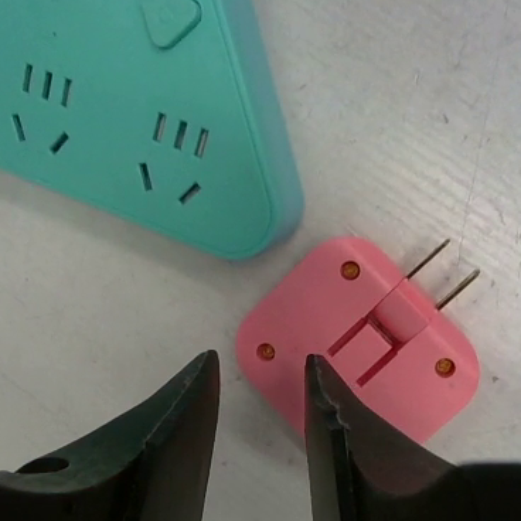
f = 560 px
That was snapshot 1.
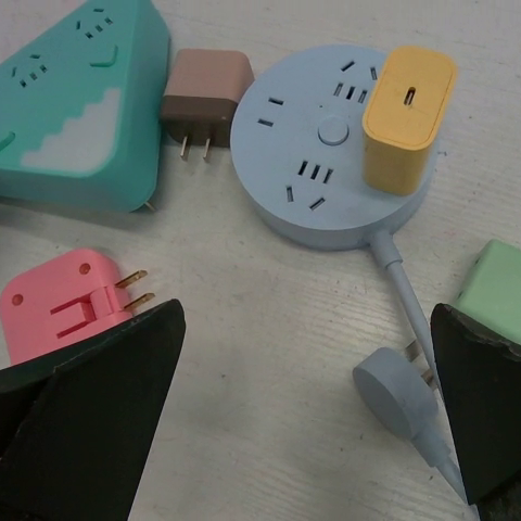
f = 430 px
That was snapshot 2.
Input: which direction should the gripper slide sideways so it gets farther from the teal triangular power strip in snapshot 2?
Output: right
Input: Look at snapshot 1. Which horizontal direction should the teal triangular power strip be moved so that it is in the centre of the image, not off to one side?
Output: right
